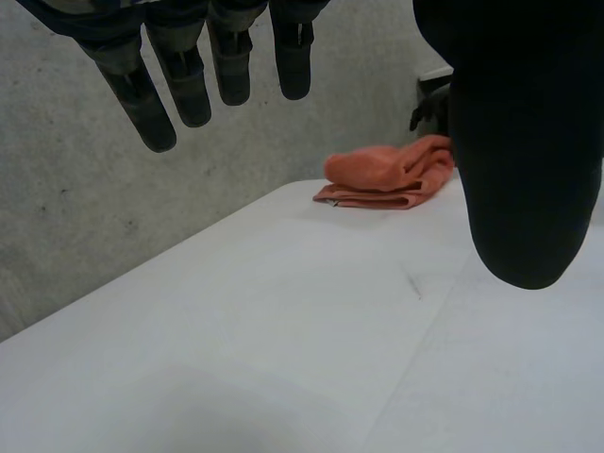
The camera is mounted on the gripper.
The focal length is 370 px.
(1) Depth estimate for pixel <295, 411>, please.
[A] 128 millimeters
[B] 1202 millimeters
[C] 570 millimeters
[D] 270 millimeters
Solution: [D] 270 millimeters
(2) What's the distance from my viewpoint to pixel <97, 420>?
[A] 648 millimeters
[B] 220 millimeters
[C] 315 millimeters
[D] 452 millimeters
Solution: [C] 315 millimeters
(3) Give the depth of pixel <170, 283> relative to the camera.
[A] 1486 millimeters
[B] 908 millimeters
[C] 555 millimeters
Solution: [C] 555 millimeters
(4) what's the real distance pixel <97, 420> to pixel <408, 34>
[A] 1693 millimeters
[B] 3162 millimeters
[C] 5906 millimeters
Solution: [A] 1693 millimeters
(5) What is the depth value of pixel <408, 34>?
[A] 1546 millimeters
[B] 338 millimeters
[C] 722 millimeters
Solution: [A] 1546 millimeters
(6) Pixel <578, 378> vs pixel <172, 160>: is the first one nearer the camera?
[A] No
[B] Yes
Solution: [B] Yes
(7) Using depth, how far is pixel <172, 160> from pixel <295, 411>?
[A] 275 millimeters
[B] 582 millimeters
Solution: [B] 582 millimeters
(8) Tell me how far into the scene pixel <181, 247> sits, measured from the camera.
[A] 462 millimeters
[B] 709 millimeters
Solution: [B] 709 millimeters
